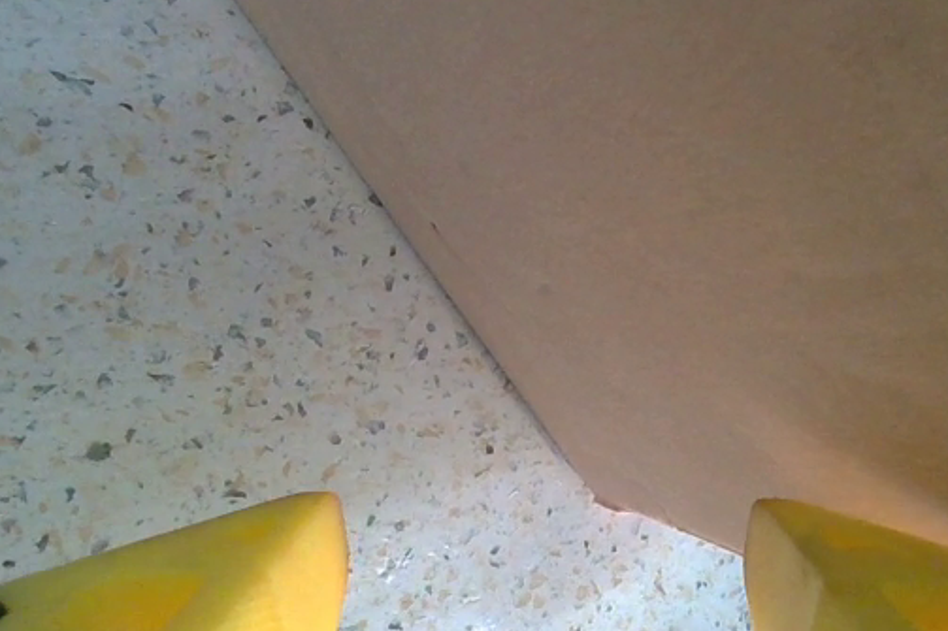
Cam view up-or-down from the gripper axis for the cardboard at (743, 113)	up
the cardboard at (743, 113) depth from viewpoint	61 millimetres
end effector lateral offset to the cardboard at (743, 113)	16 millimetres right
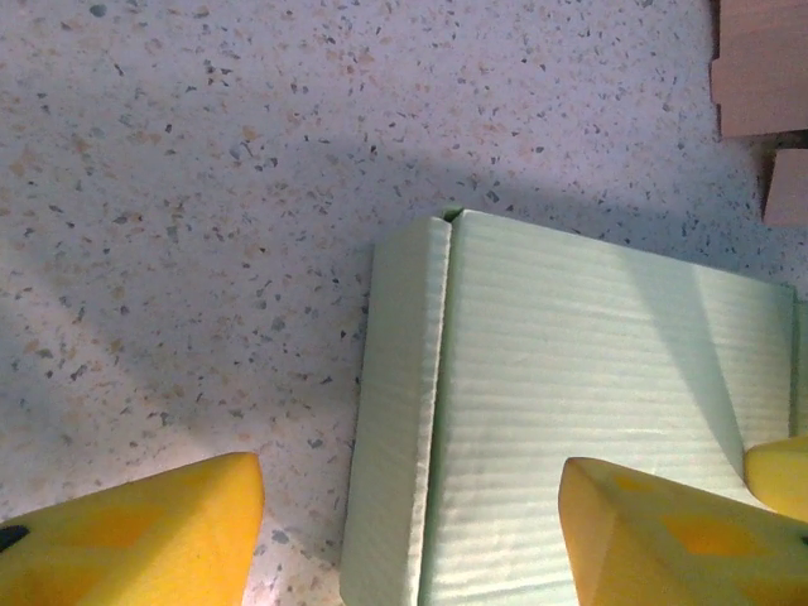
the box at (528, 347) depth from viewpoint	121 millimetres
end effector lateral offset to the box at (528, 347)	29 millimetres right
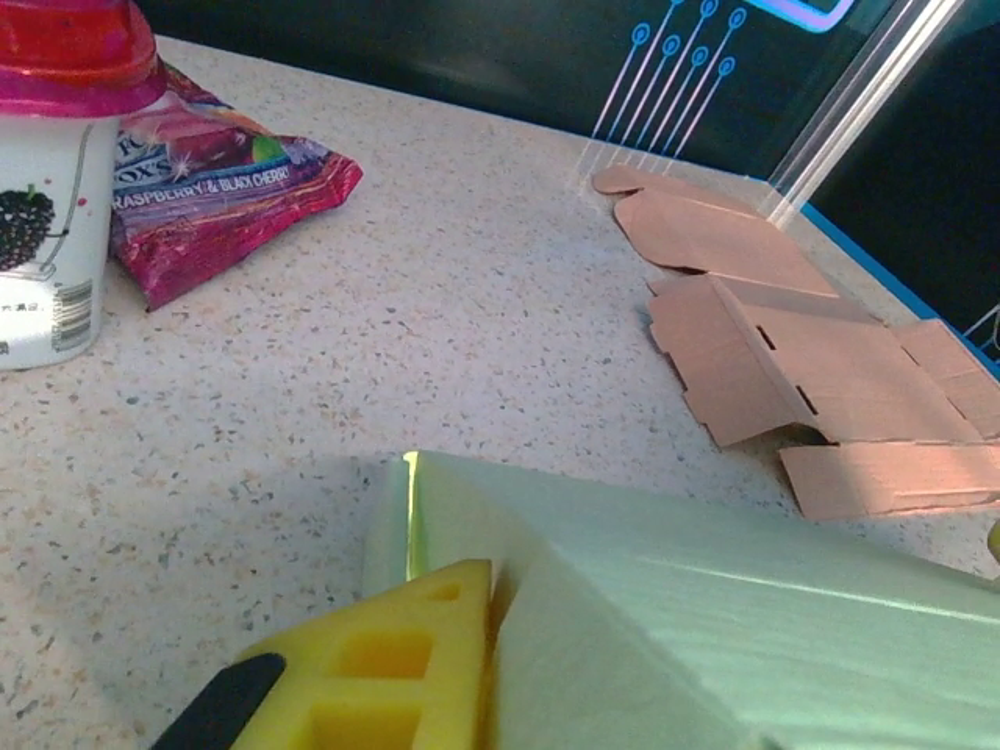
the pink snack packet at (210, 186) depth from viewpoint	228 millimetres
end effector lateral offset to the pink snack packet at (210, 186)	114 millimetres left
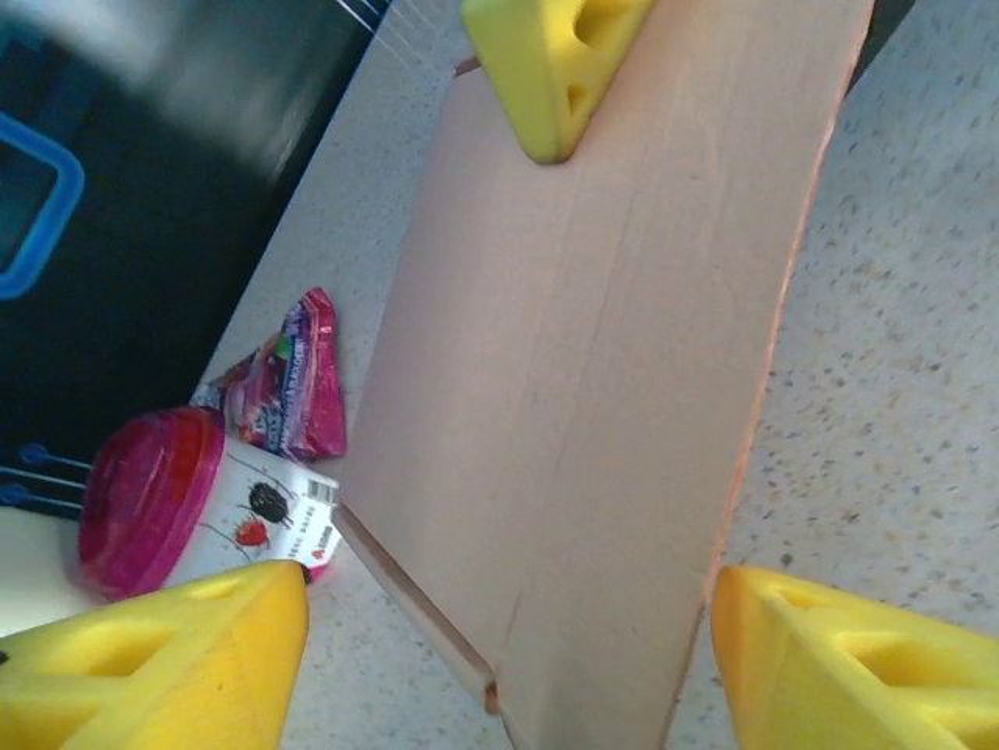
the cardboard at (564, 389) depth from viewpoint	117 millimetres
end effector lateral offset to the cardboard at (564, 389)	10 millimetres right
